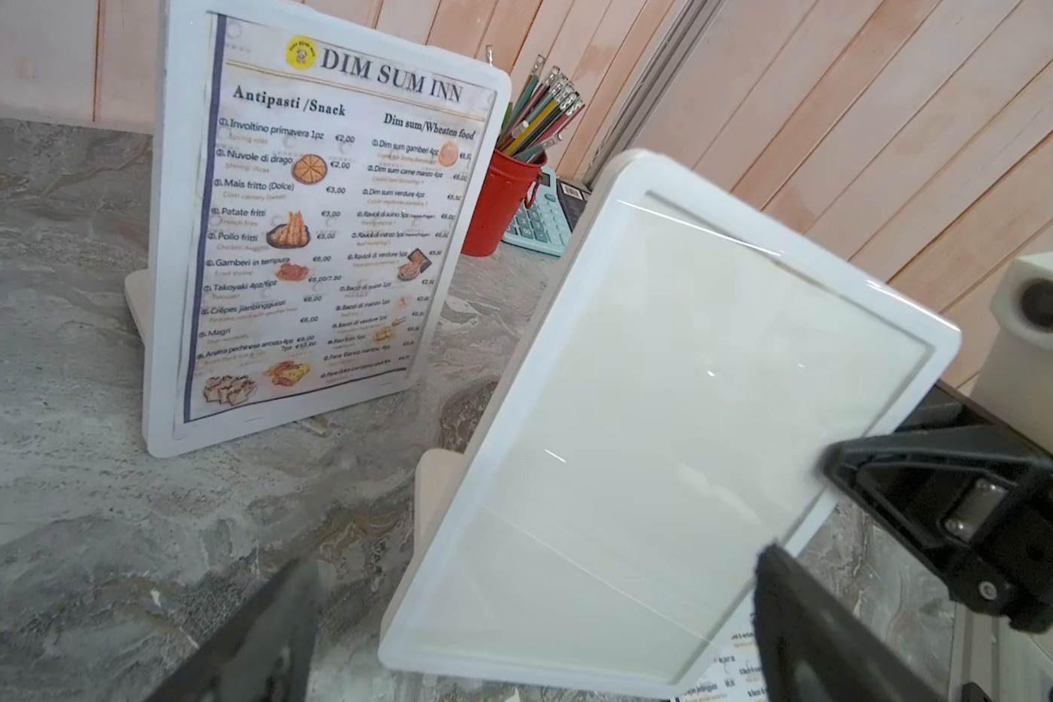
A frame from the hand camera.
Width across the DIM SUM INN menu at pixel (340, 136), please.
about 0.135 m
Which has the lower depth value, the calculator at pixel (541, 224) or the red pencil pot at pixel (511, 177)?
the red pencil pot
